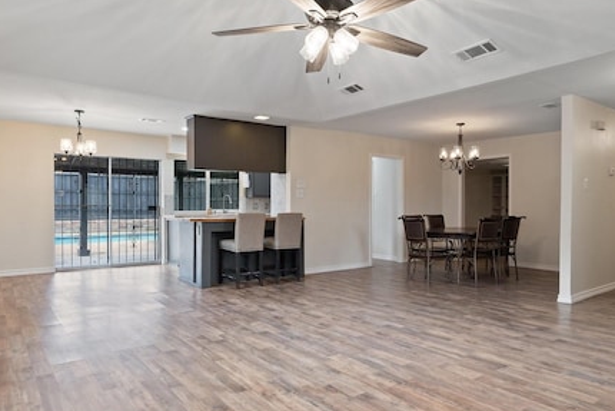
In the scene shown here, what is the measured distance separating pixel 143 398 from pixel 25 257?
5.59 m

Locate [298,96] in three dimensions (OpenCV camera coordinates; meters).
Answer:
(-0.11, -1.42, 5.73)

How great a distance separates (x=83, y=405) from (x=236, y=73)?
11.6ft

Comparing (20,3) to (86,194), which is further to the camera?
(86,194)

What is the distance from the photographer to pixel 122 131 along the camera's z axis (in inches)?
307

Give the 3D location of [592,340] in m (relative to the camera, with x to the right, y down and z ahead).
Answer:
(2.35, 1.10, 3.48)

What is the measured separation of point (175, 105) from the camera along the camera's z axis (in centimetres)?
559

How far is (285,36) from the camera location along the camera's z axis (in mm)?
4339

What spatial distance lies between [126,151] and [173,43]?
4406mm

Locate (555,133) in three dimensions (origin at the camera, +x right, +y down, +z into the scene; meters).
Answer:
(4.26, -1.23, 7.29)

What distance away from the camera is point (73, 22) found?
3589 mm

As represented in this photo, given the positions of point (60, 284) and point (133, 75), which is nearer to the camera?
point (133, 75)

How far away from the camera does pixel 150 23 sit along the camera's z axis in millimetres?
3772

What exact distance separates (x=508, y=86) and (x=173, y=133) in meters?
5.73

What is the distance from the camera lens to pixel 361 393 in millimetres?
2567

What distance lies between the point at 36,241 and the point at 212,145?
129 inches

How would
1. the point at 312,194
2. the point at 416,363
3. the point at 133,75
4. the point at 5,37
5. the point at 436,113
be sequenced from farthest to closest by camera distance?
the point at 312,194
the point at 436,113
the point at 133,75
the point at 5,37
the point at 416,363

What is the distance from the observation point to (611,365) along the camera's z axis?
2.92m

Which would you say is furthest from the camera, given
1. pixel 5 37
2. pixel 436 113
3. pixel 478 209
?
pixel 478 209

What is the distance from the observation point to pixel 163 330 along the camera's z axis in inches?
154

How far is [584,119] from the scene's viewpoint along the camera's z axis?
4913 millimetres

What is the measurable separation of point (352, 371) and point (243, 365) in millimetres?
753

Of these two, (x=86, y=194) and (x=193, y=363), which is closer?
(x=193, y=363)
